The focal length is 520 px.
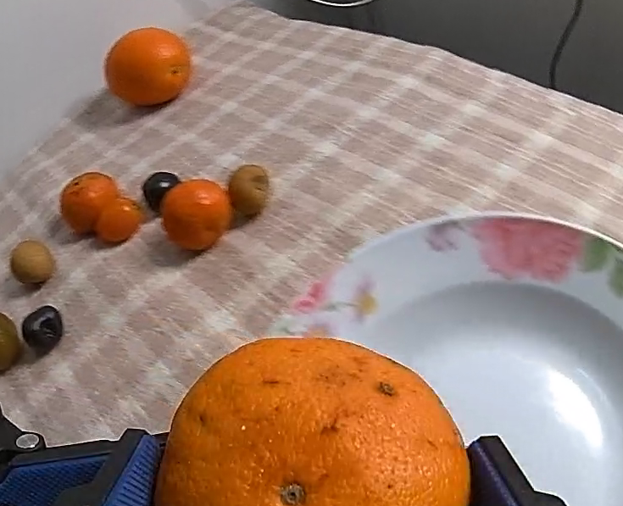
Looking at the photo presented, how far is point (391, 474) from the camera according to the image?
0.09 m

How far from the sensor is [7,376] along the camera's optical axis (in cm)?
25.2

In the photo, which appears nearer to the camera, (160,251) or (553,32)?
(160,251)

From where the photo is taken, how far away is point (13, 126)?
0.41 m

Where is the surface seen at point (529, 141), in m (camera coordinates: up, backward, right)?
(0.066, -0.275, 0.123)

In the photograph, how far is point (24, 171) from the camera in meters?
0.39

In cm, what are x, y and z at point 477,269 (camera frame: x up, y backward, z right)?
(-0.6, -20.2, 6.6)

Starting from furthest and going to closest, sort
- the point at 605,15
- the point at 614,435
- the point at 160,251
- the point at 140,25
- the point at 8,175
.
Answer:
the point at 140,25
the point at 8,175
the point at 605,15
the point at 160,251
the point at 614,435

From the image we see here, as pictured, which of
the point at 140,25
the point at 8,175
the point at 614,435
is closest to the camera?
the point at 614,435

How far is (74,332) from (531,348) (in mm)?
227

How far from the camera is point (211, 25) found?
0.46m

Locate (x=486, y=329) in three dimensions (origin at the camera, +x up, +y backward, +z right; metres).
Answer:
(-0.029, -0.198, 0.069)

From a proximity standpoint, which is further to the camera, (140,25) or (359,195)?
(140,25)

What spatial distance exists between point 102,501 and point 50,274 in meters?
0.24

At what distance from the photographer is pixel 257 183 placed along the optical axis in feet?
0.91

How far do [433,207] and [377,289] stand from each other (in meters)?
0.08

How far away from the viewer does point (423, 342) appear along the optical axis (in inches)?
7.87

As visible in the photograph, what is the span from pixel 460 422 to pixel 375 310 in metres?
0.05

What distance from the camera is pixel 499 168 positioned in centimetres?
26.7

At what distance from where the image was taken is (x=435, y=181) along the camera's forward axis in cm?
27.1

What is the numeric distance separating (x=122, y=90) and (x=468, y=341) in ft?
1.07
